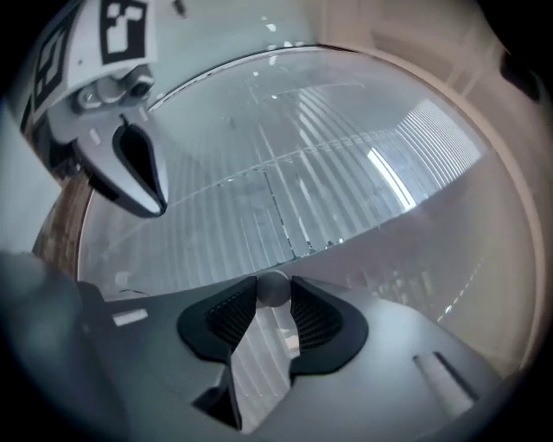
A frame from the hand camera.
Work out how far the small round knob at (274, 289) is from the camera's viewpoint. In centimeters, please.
Roughly 10.2 cm from the viewpoint.
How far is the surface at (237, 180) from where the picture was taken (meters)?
I'd estimate 0.185 m.
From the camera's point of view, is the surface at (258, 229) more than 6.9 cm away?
yes
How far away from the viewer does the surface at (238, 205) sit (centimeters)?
Roughly 16.8 cm from the viewpoint.
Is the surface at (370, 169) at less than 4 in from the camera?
no
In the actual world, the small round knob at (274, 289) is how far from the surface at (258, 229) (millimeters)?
I get 72 mm.
